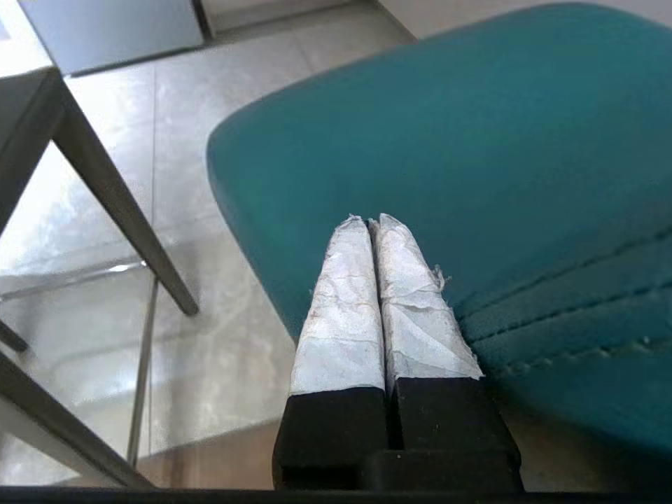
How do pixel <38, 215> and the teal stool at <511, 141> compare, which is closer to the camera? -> the teal stool at <511, 141>
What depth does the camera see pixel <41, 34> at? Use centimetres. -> ~181.5 centimeters
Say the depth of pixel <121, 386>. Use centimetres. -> ~93.6 centimeters
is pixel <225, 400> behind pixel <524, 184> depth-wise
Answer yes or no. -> yes
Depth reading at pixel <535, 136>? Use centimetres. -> ~31.0 centimeters
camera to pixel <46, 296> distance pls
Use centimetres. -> ~113.2 centimeters
